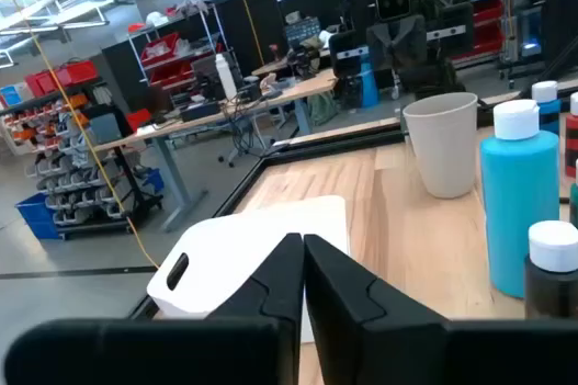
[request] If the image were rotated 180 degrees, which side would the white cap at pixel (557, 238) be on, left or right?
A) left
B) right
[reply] A) left
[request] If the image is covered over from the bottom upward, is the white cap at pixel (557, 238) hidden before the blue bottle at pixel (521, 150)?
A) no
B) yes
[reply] B) yes
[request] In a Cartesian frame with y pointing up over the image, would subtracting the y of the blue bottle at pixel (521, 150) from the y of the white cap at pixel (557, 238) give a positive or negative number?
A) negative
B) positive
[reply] A) negative
